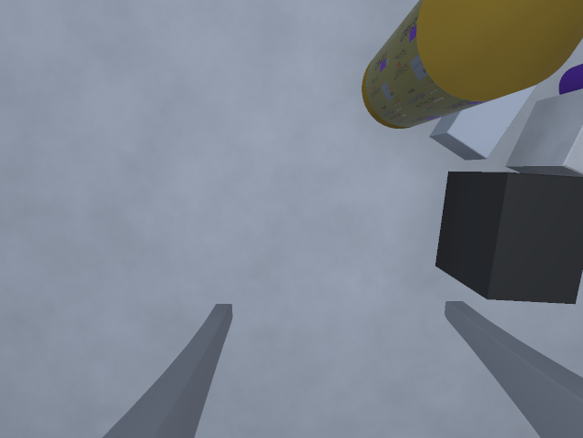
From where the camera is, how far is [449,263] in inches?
10.72

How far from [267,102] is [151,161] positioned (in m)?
0.11

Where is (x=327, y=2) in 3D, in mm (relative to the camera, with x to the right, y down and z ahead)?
(30, -179, 261)

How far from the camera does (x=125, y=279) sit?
0.29 meters

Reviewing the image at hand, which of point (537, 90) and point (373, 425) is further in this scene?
point (373, 425)

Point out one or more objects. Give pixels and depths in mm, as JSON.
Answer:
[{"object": "bottle", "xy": [467, 56], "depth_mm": 136}, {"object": "box", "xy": [514, 234], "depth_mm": 213}]

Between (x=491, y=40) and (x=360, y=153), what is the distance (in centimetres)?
15.6

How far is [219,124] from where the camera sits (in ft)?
0.90

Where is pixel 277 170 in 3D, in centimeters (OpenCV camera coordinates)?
(-1.3, -4.4, 28.1)

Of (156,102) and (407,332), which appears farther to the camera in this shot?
(407,332)

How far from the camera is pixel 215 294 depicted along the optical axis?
299mm

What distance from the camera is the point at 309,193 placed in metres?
0.28

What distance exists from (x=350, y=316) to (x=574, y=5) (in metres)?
0.26

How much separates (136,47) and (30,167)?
140mm

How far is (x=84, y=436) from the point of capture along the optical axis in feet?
1.05

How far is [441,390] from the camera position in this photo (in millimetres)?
319

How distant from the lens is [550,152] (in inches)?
9.43

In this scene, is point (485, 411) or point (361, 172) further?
point (485, 411)
